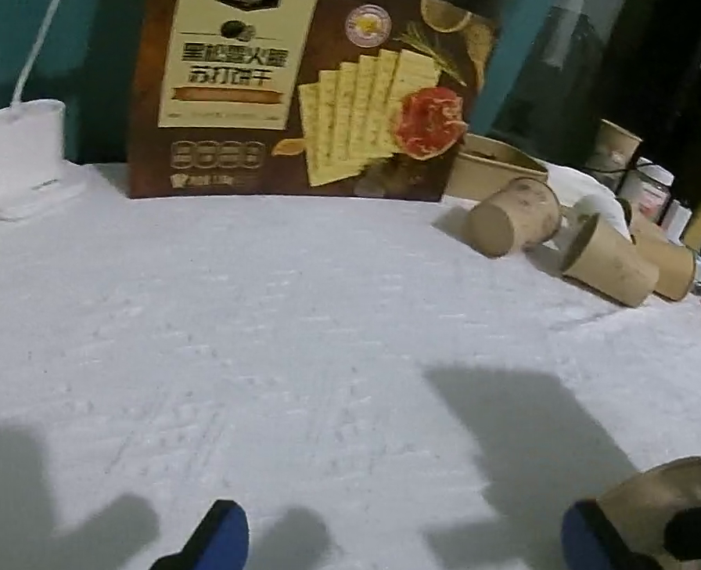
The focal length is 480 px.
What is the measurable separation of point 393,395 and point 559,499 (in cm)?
10.6

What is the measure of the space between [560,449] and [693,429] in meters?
0.150

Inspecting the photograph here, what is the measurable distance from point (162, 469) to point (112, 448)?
2.6cm

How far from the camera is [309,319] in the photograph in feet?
0.966

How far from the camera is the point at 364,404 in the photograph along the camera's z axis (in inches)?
9.57

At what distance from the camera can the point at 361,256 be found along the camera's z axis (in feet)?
1.247

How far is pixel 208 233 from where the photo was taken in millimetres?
359

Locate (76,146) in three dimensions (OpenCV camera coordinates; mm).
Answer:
(-299, -163, 452)

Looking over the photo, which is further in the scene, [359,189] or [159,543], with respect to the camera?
[359,189]

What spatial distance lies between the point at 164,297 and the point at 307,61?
232 mm

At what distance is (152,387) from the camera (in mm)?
219

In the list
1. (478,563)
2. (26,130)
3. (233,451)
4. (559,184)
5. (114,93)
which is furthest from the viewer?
(559,184)

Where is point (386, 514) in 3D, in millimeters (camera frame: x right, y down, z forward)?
(14, 98, 189)

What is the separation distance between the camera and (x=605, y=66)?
1131 millimetres

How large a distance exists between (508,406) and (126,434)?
0.688 ft

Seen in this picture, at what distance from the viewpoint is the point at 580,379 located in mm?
309

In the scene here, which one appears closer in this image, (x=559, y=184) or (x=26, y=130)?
(x=26, y=130)

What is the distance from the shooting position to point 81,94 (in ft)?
1.379

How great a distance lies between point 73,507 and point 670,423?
1.235ft

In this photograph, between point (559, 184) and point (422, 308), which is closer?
point (422, 308)

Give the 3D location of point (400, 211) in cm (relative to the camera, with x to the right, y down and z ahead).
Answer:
(4.9, -7.5, 47.9)

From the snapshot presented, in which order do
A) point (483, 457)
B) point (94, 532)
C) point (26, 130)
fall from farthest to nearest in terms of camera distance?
point (26, 130)
point (483, 457)
point (94, 532)

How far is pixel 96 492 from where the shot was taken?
0.164m
